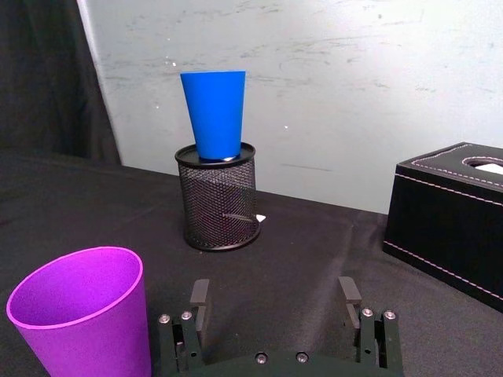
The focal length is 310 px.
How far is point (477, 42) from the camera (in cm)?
48.5
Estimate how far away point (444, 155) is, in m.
0.303
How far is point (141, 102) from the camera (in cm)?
92.9
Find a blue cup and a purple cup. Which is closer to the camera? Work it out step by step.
Blue cup: at (214, 93), depth ≈ 27.6 cm
Purple cup: at (77, 310), depth ≈ 18.8 cm
Depths: 18.8 < 27.6
Closer: purple cup
